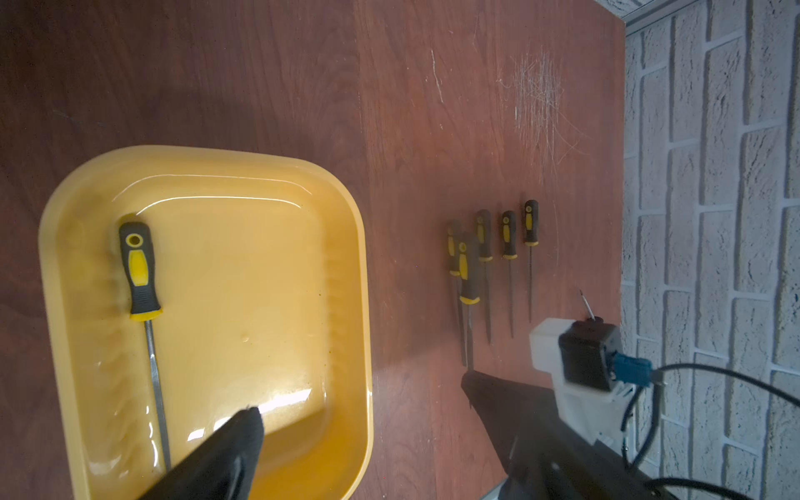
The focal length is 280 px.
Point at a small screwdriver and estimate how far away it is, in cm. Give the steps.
Location: (509, 219)
Edge pixels: (507, 211), (513, 335)
Size in pixels = √((513 - 507)² + (335 - 211)²) = 124 px
Real size ≈ 17.1 cm
Distance from the camera = focal length × real size / size in pixels = 280 × 17.1 / 124 = 38.6 cm
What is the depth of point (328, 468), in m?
0.235
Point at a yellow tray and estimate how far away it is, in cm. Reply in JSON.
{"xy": [262, 325], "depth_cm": 23.8}
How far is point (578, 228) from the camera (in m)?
0.498
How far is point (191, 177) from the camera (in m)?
0.194
